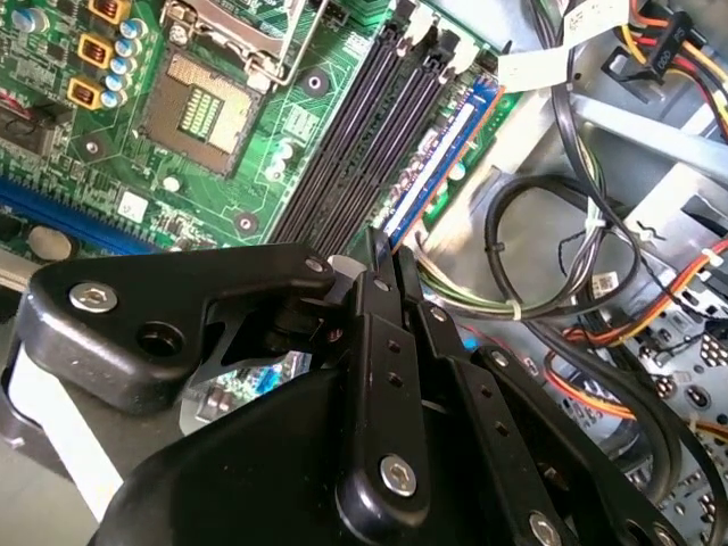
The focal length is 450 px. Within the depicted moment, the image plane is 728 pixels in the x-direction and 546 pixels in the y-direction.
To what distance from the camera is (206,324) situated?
8.4cm

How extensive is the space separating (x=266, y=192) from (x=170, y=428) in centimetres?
16.0

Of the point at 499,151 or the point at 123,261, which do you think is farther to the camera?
the point at 499,151

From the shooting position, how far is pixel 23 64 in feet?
0.610

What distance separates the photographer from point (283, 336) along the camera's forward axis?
0.107 m

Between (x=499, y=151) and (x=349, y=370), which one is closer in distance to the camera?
(x=349, y=370)

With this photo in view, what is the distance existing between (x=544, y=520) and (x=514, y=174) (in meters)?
0.186

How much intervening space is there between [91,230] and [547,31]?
21.7 centimetres

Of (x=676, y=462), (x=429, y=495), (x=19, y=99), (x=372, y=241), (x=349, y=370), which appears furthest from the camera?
(x=19, y=99)

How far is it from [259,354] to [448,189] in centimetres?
14.3

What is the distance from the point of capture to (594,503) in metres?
0.081

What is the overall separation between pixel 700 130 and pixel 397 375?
211mm

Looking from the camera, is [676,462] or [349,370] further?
[676,462]

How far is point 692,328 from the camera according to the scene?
239 millimetres

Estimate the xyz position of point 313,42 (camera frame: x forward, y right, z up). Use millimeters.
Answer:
(183, -20, 94)

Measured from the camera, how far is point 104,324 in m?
0.065

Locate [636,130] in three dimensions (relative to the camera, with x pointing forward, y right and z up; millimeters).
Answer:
(139, 86, 44)

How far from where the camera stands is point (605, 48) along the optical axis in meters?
0.190

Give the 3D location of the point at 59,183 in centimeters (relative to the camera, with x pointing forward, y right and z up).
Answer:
(21.2, -14.4, 4.2)

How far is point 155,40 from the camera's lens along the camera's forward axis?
182 mm

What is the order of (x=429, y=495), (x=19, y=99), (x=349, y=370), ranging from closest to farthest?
1. (x=429, y=495)
2. (x=349, y=370)
3. (x=19, y=99)

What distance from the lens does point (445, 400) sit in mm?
94

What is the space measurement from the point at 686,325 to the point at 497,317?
0.431 feet
